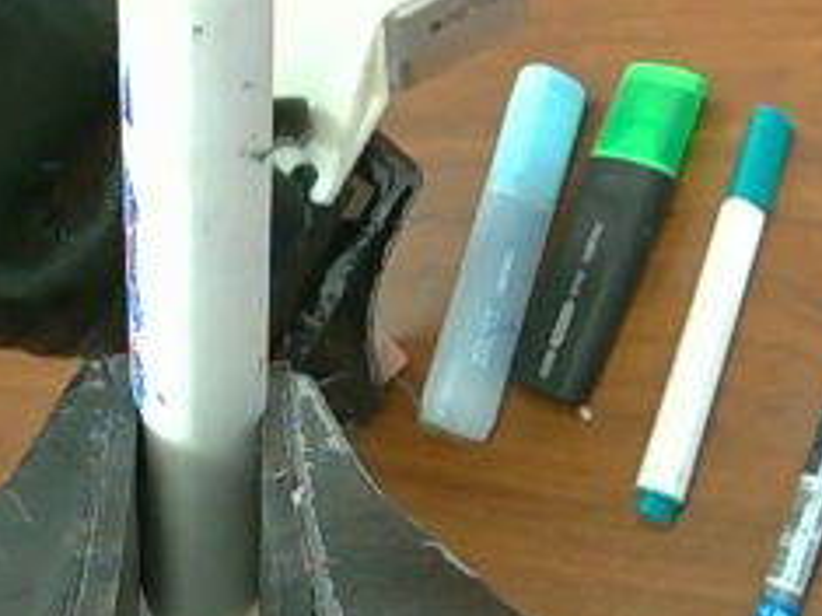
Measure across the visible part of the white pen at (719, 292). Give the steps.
Real span ≈ 12.3 cm
Edge pixels: (652, 523), (772, 110)
Span in pixels = √((772 - 652)² + (523 - 110)²) = 430 px
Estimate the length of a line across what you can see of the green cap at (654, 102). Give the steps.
Real span ≈ 3.1 cm
Edge pixels: (637, 162), (666, 65)
Span in pixels = √((666 - 637)² + (162 - 65)²) = 101 px
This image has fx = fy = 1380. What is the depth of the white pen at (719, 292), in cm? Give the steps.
Depth = focal length × real span / span in pixels = 1380 × 12.3 / 430 = 39.5 cm
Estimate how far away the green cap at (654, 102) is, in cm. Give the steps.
Depth = focal length × real span / span in pixels = 1380 × 3.1 / 101 = 42.4 cm
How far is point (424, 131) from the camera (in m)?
0.467
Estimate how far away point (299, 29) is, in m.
0.306
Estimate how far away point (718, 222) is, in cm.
39.0
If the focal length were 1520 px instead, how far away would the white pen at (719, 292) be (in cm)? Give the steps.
Depth = focal length × real span / span in pixels = 1520 × 12.3 / 430 = 43.5 cm
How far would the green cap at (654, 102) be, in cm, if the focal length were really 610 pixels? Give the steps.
Depth = focal length × real span / span in pixels = 610 × 3.1 / 101 = 18.7 cm
